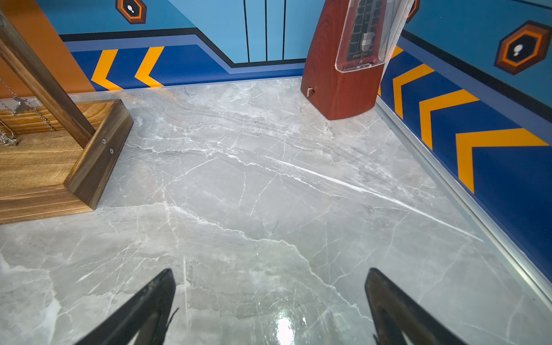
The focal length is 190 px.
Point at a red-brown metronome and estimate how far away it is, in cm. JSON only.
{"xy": [341, 74], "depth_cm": 26.2}
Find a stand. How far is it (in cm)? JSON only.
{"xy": [99, 161], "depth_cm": 22.3}
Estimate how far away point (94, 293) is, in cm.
15.9
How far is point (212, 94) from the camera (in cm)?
35.5
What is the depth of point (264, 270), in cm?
16.8
